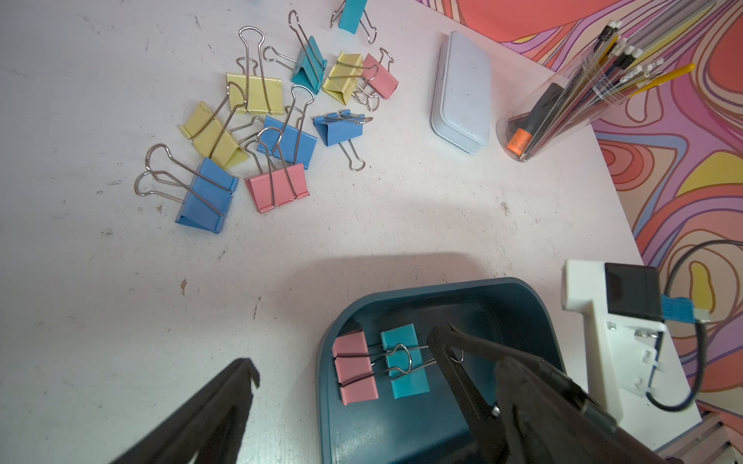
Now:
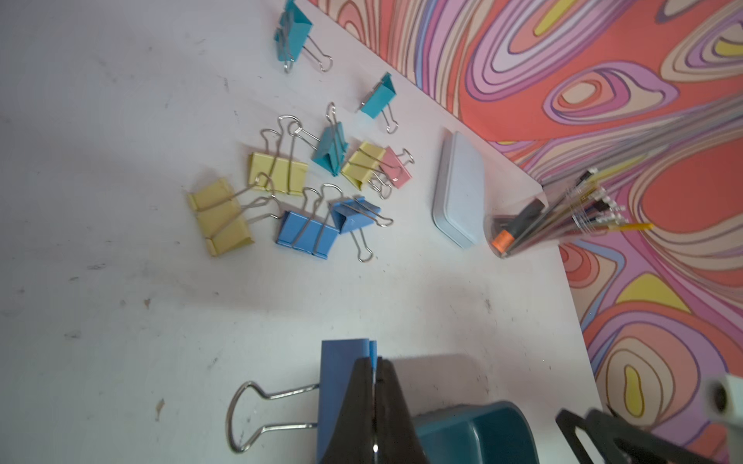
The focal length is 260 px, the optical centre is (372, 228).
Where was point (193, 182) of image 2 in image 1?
[181, 111]
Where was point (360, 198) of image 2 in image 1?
[345, 111]
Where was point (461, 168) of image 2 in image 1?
[459, 68]
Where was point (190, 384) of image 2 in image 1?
[205, 269]
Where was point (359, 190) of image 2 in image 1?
[344, 105]
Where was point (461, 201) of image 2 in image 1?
[461, 102]
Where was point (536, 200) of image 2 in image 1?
[552, 84]
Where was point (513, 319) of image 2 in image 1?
[537, 221]
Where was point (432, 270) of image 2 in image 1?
[434, 176]
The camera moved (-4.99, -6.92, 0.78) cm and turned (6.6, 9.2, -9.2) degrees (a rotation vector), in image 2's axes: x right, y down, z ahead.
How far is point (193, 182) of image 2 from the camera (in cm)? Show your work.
In image 1: (181, 111)
Lens distortion: small, but non-square pixels can throw off triangulation
Estimated depth ≈ 21.4 cm
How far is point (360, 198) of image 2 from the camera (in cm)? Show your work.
In image 1: (345, 111)
Lens distortion: small, but non-square pixels can throw off triangulation
Estimated depth ≈ 31.3 cm
